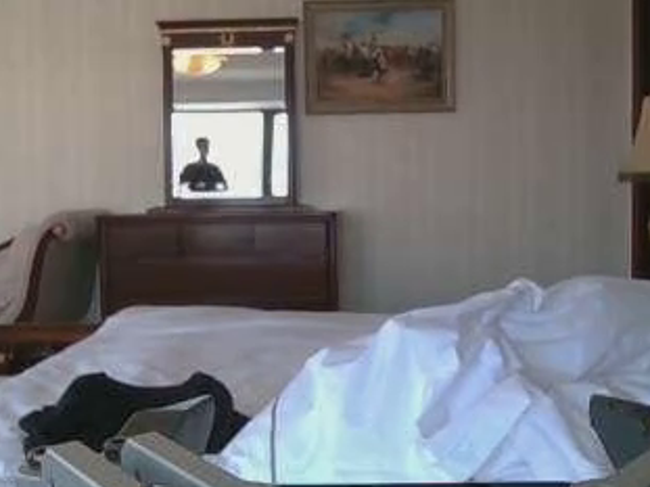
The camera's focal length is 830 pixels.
[request] So which is further, pixel (471,400) or pixel (554,15)? Answer in a sentence.
[reply] Pixel (554,15) is the more distant one.
[request] checking depth order, pixel (477,212) or pixel (366,387) nearer the camera? Tell me briefly.
[reply] pixel (366,387)
[request] Pixel (366,387) and pixel (477,212): distance? Roughly is fine. Tell me briefly.
[reply] Around 3.5 m, point to point.
[request] How far apart, point to point, are pixel (212,111) and pixel (471,400)? Roughly is fine. Tell me briefly.
[reply] Around 3.7 m.
